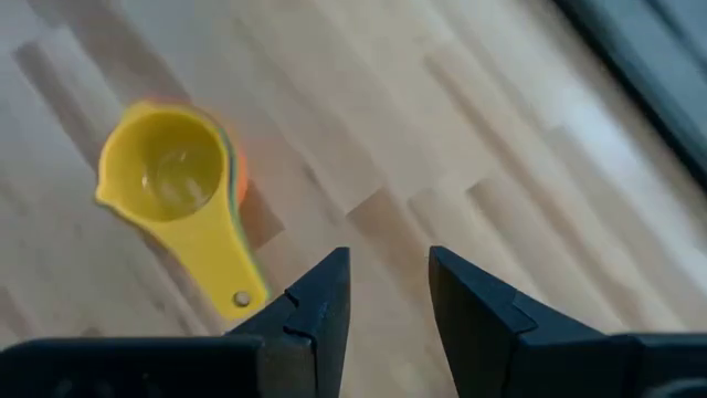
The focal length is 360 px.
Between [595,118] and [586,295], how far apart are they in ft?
0.521

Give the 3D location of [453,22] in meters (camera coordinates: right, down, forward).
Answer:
(0.084, -0.160, 0.321)

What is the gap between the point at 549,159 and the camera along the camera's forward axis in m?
0.314

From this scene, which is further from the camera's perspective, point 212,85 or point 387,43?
point 387,43

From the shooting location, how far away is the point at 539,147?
31.4 cm

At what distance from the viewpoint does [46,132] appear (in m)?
0.265

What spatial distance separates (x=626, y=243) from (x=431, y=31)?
25.4cm

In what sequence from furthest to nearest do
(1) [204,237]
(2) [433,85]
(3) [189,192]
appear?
(2) [433,85] > (3) [189,192] > (1) [204,237]

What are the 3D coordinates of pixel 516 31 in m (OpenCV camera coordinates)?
(0.144, -0.156, 0.328)

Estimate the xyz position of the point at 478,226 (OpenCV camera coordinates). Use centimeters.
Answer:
(9.8, 2.1, 29.7)

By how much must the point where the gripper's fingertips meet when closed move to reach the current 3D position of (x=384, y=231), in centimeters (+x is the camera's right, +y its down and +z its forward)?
(0.9, 0.6, 17.8)

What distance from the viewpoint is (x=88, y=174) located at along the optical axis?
26.5 centimetres

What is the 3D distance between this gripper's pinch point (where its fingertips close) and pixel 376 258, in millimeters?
176

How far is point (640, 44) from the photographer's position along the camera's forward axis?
1.093 ft

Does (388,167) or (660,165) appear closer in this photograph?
(388,167)

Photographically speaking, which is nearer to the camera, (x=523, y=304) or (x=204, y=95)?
(x=523, y=304)

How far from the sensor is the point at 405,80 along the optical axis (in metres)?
0.307

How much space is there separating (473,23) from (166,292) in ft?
1.113

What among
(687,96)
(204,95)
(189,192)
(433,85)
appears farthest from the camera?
(687,96)

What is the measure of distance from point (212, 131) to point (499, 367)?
20.6cm

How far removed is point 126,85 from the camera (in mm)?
278

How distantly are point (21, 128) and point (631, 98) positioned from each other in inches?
20.11

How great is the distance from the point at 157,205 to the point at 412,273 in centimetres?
18.9

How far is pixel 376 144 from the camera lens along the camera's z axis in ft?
0.972

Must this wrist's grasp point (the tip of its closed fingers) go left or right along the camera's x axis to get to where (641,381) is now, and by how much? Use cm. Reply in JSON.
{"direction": "right", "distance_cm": 1.8}

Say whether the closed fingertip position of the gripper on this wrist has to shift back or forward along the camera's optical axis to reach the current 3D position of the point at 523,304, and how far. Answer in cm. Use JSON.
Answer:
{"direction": "back", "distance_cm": 4.0}

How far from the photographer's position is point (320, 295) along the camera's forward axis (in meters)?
0.073
